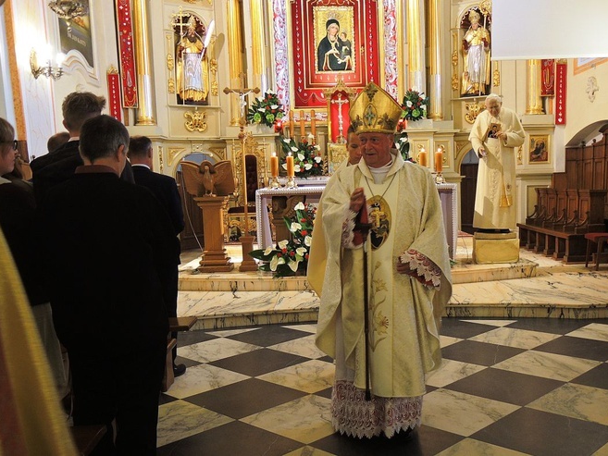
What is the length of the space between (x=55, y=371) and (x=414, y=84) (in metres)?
10.1

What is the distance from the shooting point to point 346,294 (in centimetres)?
310

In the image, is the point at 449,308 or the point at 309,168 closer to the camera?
the point at 449,308

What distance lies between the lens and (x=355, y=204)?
9.64ft

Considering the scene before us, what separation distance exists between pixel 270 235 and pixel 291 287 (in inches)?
60.3

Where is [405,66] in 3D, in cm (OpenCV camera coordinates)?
(208, -331, 1143)

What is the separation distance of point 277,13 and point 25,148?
705 cm

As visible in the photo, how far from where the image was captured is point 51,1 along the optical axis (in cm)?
691

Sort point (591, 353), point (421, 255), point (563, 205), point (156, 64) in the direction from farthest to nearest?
point (156, 64) > point (563, 205) > point (591, 353) > point (421, 255)

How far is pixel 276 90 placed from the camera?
11.5 m

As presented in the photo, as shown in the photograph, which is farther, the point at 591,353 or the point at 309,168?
the point at 309,168

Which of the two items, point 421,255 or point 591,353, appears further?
point 591,353

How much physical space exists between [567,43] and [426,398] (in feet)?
16.2

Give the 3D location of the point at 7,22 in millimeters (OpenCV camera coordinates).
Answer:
(-3117, -2162, 5869)

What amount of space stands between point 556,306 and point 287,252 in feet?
10.00

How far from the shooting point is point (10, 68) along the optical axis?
5896mm

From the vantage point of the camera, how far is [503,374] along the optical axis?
13.3ft

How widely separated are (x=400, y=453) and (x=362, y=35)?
406 inches

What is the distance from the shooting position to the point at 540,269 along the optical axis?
7.44 metres

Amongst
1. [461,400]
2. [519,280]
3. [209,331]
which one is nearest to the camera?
[461,400]

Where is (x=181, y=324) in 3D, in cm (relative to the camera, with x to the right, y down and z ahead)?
(-77, 60, 351)

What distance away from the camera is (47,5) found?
7094mm

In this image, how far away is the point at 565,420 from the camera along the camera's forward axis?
128 inches
